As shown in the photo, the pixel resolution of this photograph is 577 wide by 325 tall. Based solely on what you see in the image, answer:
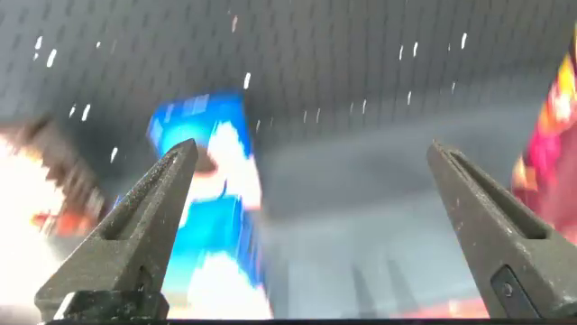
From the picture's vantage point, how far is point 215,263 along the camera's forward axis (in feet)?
0.658
